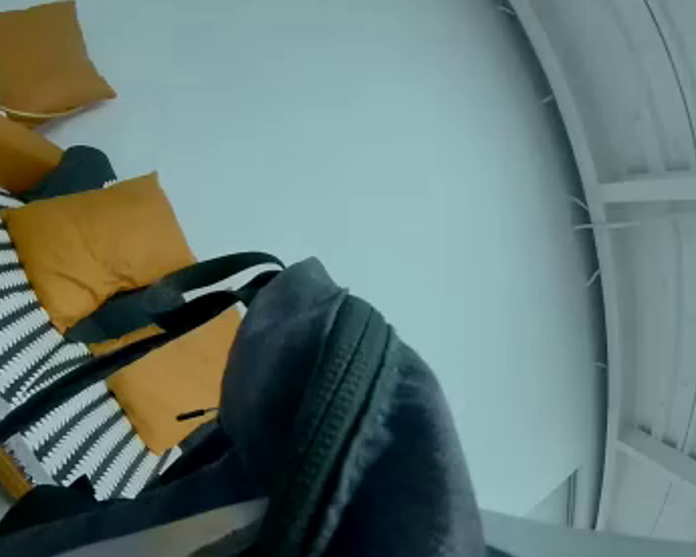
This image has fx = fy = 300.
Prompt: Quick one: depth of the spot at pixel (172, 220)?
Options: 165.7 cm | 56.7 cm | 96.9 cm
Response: 96.9 cm

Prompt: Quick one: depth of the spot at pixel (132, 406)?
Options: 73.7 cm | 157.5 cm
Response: 73.7 cm

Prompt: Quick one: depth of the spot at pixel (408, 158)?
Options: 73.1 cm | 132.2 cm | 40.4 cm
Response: 132.2 cm

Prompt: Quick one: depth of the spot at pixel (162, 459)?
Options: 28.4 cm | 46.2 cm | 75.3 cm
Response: 75.3 cm

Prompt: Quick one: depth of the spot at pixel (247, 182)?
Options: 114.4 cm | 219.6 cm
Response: 114.4 cm

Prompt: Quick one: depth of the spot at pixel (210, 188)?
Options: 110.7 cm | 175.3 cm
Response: 110.7 cm

